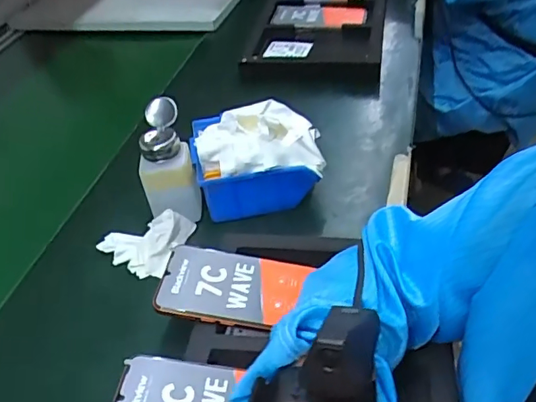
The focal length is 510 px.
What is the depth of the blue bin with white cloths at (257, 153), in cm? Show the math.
Edges: (194, 166), (319, 133)
Physical size ≈ 15.0 cm
Size in the image = √((319 - 194)² + (166 - 133)²) = 129 px
Depth = focal length × physical size / size in the image = 510 × 15.0 / 129 = 59.3 cm
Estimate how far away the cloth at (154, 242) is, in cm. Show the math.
Edges: (173, 210), (129, 272)
Physical size ≈ 8.3 cm
Size in the image = √((173 - 129)² + (272 - 210)²) = 76 px
Depth = focal length × physical size / size in the image = 510 × 8.3 / 76 = 55.7 cm
